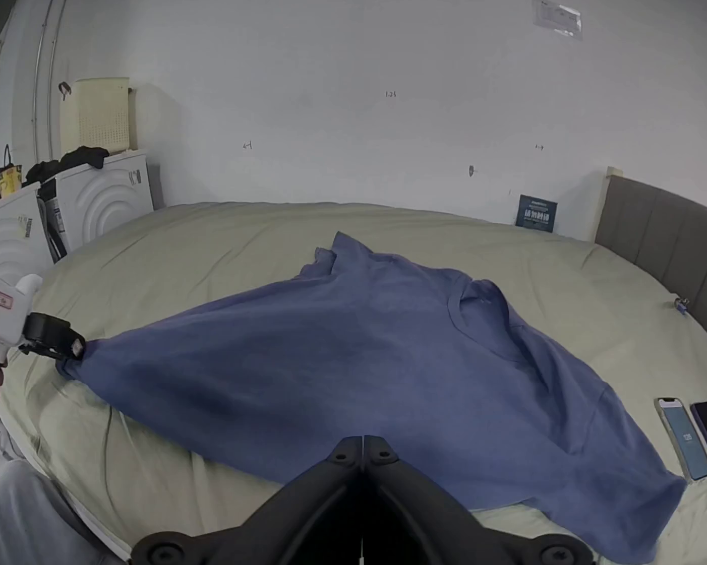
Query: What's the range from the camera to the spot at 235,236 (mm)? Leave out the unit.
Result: 740
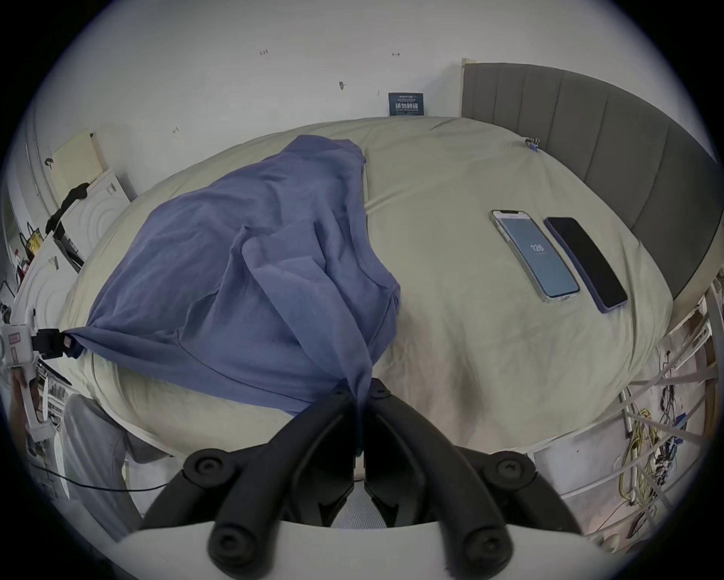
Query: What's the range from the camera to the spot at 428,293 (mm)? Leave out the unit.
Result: 182
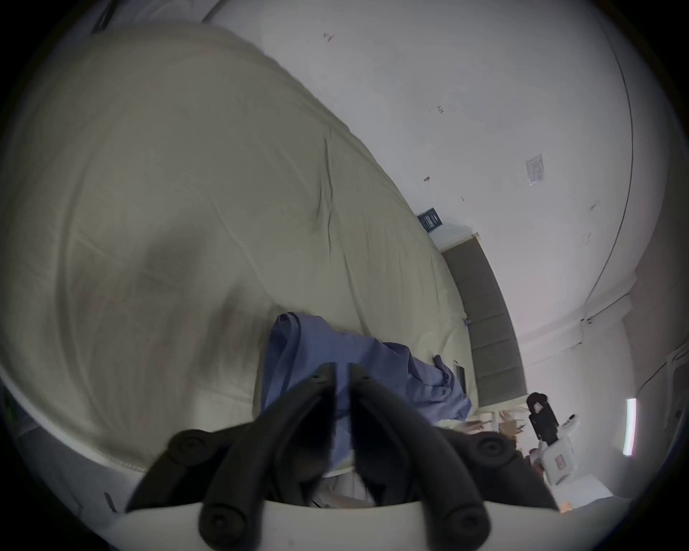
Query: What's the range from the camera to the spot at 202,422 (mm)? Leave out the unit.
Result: 89
